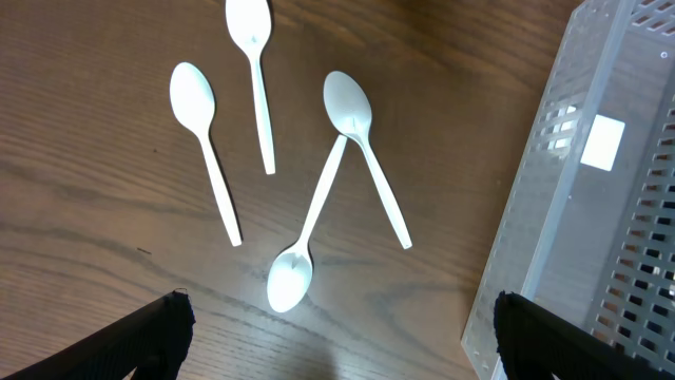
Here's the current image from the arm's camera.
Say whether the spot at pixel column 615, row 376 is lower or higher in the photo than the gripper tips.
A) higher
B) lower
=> B) lower
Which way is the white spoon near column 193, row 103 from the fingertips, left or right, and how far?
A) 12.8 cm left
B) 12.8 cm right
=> A) 12.8 cm left
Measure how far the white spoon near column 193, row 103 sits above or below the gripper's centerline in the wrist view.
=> 0.9 cm up.
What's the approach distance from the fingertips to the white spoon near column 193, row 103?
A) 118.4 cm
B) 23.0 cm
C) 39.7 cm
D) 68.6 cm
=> B) 23.0 cm
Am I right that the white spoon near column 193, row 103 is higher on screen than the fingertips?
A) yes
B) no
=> A) yes
